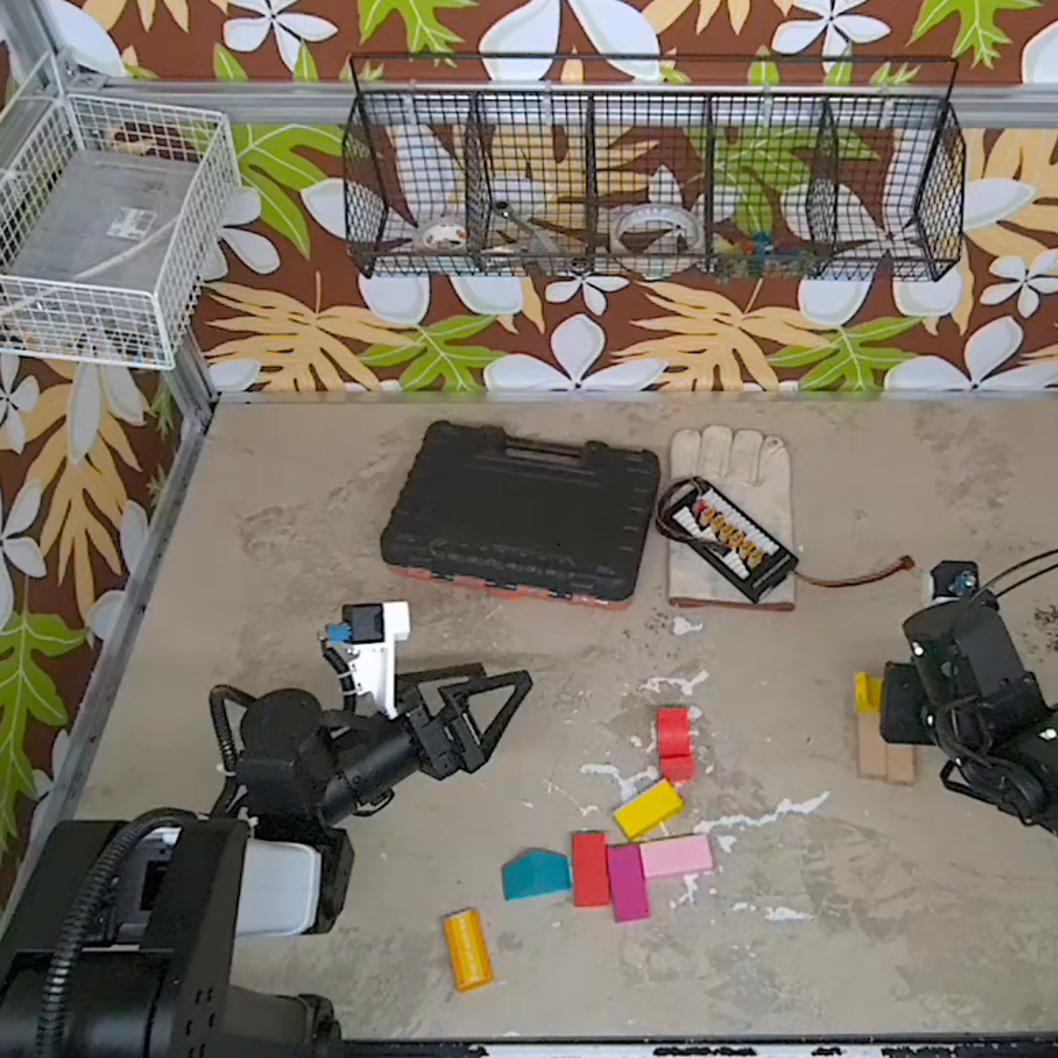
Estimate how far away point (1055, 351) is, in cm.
122.3
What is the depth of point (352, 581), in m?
1.062
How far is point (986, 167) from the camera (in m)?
1.020
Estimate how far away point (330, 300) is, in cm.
116.2
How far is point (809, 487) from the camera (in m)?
1.145
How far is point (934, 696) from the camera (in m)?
0.693
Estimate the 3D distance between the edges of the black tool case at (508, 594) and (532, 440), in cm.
19.6
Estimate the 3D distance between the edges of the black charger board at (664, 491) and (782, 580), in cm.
16.1
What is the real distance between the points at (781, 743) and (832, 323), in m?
0.512
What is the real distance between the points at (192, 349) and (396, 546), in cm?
41.3
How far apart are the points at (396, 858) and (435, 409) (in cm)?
55.6
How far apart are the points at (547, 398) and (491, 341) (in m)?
0.108
